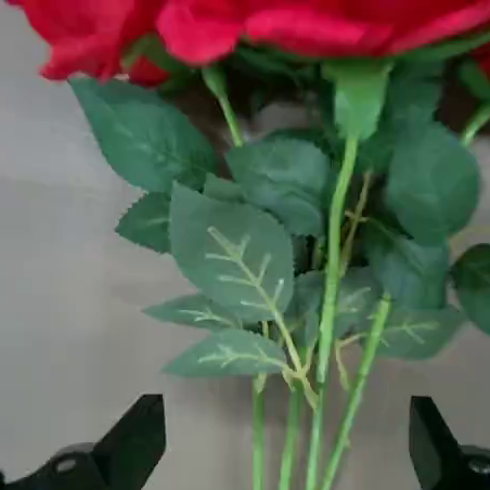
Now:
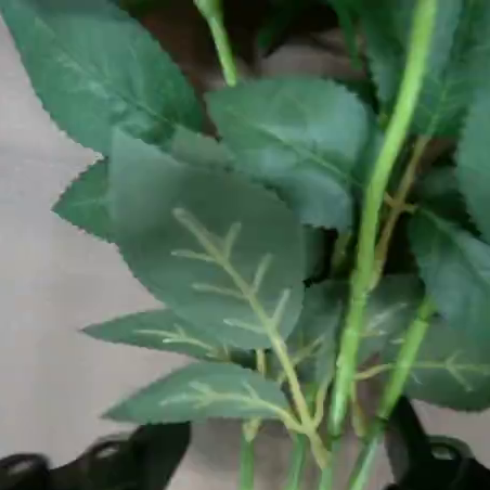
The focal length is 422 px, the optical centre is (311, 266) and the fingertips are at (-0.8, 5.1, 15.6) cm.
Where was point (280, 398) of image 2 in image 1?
[281, 354]
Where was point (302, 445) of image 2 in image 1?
[298, 391]
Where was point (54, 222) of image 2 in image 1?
[113, 239]
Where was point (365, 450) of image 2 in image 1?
[352, 398]
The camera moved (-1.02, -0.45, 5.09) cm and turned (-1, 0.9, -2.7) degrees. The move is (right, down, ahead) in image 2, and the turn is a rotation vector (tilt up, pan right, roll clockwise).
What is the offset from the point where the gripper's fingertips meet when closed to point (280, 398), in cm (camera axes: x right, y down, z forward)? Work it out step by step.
In image 1: (281, 354)
Lens distortion: small
With the camera's turn undone = (281, 354) rotated by (1, -0.9, 2.7) degrees = (271, 345)
Shift in y = 345 - 398 = -53 px
Pixels from centre = 345 - 266 = 79 px
Depth = (focal length × move down - pixels from centre × move ahead) / shift = (422 × (-0.45) - 79 × 5.09) / (-53) = (-189.9 - 402.11) / (-53) = -592.01 / (-53) = 11.2 cm
Right of the camera = (x - centre x) × depth / focal length = (280 - 311) × 11.2 / 422 = -0.8 cm
Down from the camera = (y - centre y) × depth / focal length = (398 - 266) × 11.2 / 422 = 3.5 cm
From the fingertips = (right, down, depth) - fingertips = (-0.8, 3.5, 11.2) - (-0.8, 5.1, 15.6) = (0.0, -1.6, -4.4) cm
Between the fingers? no
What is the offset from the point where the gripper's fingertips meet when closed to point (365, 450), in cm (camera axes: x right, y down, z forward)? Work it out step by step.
In image 1: (352, 398)
Lens distortion: small
With the camera's turn undone = (352, 398) rotated by (1, -0.9, 2.7) degrees = (339, 391)
Shift in y = 391 - 450 = -59 px
Pixels from centre = 391 - 266 = 125 px
Depth = (focal length × move down - pixels from centre × move ahead) / shift = (422 × (-0.45) - 125 × 5.09) / (-59) = (-189.9 - 636.25) / (-59) = -826.15 / (-59) = 14.0 cm
Right of the camera = (x - centre x) × depth / focal length = (365 - 311) × 14.0 / 422 = 1.8 cm
Down from the camera = (y - centre y) × depth / focal length = (450 - 266) × 14.0 / 422 = 6.1 cm
From the fingertips = (right, down, depth) - fingertips = (1.8, 6.1, 14.0) - (-0.8, 5.1, 15.6) = (2.6, 1.0, -1.6) cm
Between the fingers? maybe
